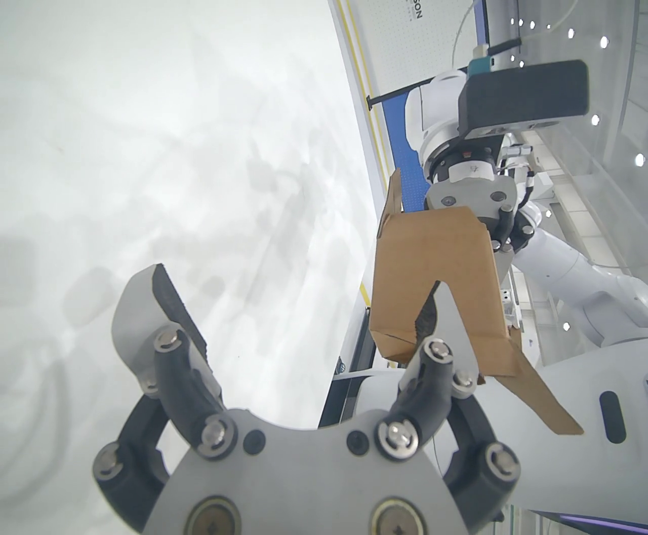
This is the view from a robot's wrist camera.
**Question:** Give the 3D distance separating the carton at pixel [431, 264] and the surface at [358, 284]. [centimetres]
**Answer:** Close to 41.5 centimetres.

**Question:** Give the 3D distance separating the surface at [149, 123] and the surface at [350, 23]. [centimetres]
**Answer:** Close to 313.0 centimetres.

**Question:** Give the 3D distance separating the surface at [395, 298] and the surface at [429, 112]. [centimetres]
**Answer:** Close to 23.2 centimetres.

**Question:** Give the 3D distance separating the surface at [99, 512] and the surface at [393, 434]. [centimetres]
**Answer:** Close to 20.6 centimetres.

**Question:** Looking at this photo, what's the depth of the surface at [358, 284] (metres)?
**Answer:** Approximately 0.581 metres.

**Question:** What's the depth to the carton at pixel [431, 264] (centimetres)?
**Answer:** It's about 17.0 centimetres away.

